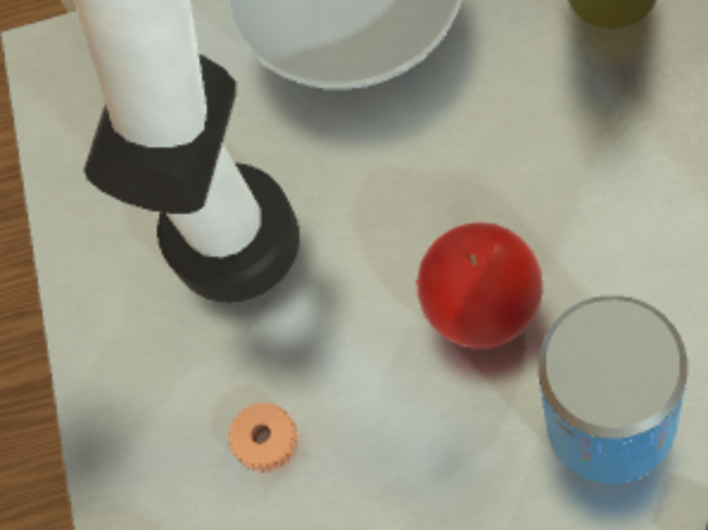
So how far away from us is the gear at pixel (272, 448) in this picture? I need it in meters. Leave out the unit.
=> 0.759
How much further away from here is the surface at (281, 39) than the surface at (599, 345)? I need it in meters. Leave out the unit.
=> 0.216
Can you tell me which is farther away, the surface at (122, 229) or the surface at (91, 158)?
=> surface at (122, 229)
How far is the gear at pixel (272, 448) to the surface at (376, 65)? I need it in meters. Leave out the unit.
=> 0.255
